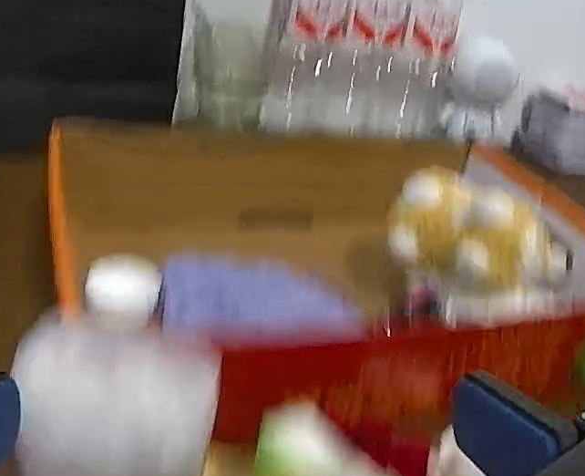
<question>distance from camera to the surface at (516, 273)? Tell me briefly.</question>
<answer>The surface at (516, 273) has a depth from the camera of 14 inches.</answer>
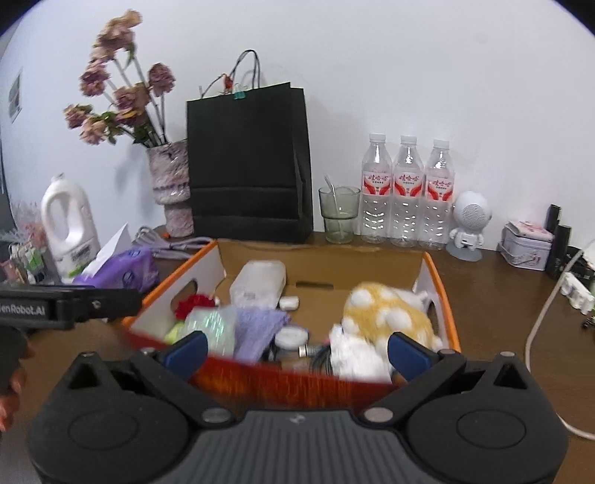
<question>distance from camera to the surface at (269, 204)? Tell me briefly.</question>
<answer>The surface at (269, 204) has a depth from the camera of 20 inches.</answer>
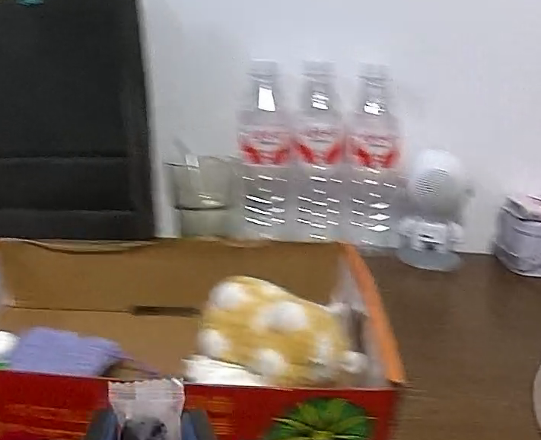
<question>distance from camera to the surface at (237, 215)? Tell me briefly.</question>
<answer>The surface at (237, 215) has a depth from the camera of 26 inches.</answer>
